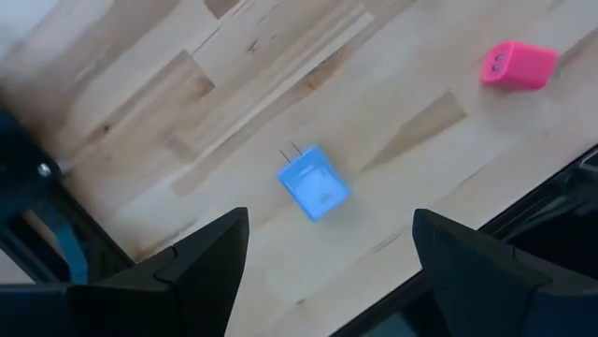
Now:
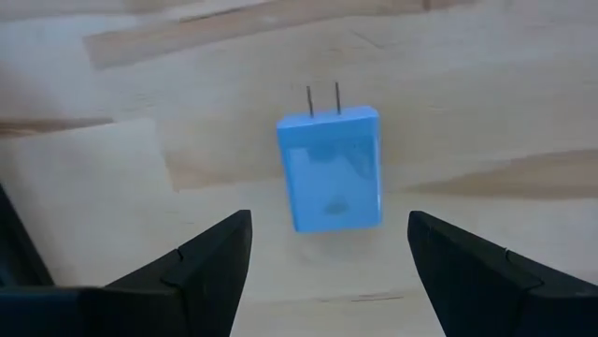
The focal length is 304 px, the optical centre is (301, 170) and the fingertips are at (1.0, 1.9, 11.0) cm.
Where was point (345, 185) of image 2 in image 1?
[322, 185]
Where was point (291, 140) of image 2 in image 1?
[285, 177]
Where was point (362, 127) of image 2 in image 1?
[314, 155]
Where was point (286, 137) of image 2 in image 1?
[282, 177]
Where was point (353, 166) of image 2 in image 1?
[320, 174]
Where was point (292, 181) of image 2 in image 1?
[297, 196]
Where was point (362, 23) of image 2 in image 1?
[289, 110]
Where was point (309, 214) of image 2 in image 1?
[315, 208]
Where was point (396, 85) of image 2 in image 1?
[320, 127]
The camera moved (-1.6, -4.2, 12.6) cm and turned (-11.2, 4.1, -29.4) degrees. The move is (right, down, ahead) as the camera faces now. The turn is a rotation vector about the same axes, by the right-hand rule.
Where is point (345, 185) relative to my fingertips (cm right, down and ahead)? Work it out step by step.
Match in image 1: (322, 185)
Lens distortion: small
With the camera's turn undone = (322, 185) rotated by (11.2, -4.1, 29.4) degrees = (306, 131)
Shift in y = 131 - 185 = -54 px
Pixels from centre = 131 - 170 = -39 px
Depth = (focal length * move down - pixels from centre * move ahead) / shift = (304 * (-4.2) - (-39) * 12.6) / (-54) = (-1276.8 - (-491.4)) / (-54) = -785.4 / (-54) = 14.5 cm
Right of the camera = (x - centre x) * depth / focal length = (345 - 301) * 14.5 / 304 = 2.1 cm
Down from the camera = (y - centre y) * depth / focal length = (185 - 170) * 14.5 / 304 = 0.7 cm
Offset = (right, down, depth) - fingertips = (2.1, 0.7, 14.5) - (1.0, 1.9, 11.0) = (1.1, -1.2, 3.5) cm
Would the fingertips close on that exact spot? no
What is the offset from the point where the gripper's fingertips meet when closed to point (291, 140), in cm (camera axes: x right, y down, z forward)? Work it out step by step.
Match in image 1: (285, 177)
Lens distortion: small
With the camera's turn undone = (285, 177) rotated by (11.2, -4.1, 29.4) degrees = (277, 105)
Shift in y = 105 - 140 = -35 px
Pixels from centre = 105 - 170 = -65 px
Depth = (focal length * move down - pixels from centre * move ahead) / shift = (304 * (-4.2) - (-65) * 12.6) / (-35) = (-1276.8 - (-819)) / (-35) = -457.8 / (-35) = 13.1 cm
Right of the camera = (x - centre x) * depth / focal length = (291 - 301) * 13.1 / 304 = -0.4 cm
Down from the camera = (y - centre y) * depth / focal length = (140 - 170) * 13.1 / 304 = -1.3 cm
Offset = (right, down, depth) - fingertips = (-0.4, -1.3, 13.1) - (1.0, 1.9, 11.0) = (-1.4, -3.2, 2.1) cm
Would the fingertips close on that exact spot? no
